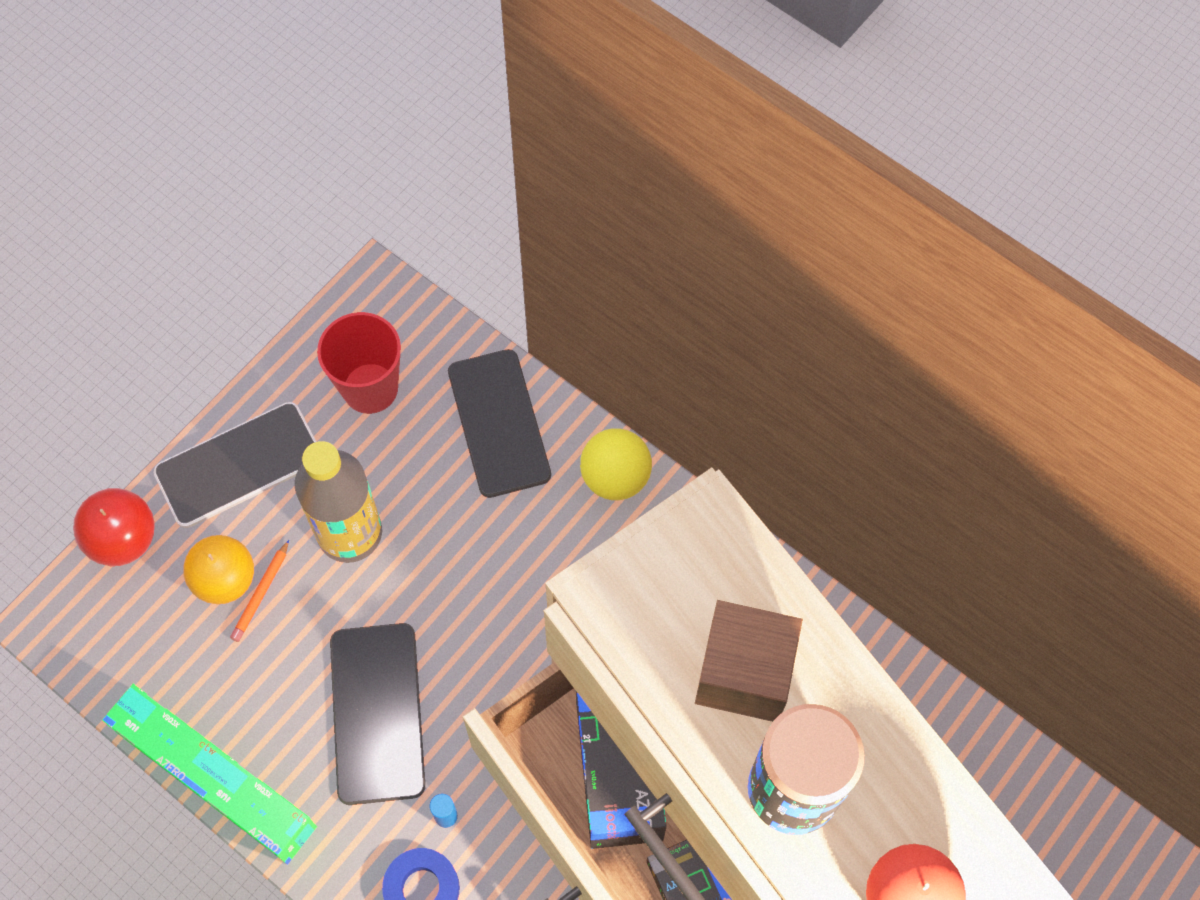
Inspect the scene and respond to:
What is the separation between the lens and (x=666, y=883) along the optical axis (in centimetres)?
138.7

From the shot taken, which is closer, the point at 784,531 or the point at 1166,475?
the point at 1166,475

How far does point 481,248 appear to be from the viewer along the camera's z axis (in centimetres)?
245.0

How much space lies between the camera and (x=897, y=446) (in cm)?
177.2

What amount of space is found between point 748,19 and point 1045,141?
49.6 cm

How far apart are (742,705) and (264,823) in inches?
17.89

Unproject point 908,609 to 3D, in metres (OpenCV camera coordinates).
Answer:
(0.389, 0.201, 2.103)

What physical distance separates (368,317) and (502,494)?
206 mm

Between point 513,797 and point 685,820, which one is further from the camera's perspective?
point 513,797

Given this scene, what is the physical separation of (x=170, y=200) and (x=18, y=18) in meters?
0.425

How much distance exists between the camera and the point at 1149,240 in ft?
8.074

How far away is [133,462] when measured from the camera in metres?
2.315

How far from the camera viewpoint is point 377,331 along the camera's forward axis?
1.559m

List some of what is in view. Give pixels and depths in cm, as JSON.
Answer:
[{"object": "can", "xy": [805, 769], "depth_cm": 107.7}, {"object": "pen", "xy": [259, 593], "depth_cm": 151.5}]

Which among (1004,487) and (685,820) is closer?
(685,820)

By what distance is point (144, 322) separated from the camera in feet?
7.873

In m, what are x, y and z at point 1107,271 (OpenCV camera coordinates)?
(0.743, -0.261, 2.440)

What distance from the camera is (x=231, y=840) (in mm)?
1439
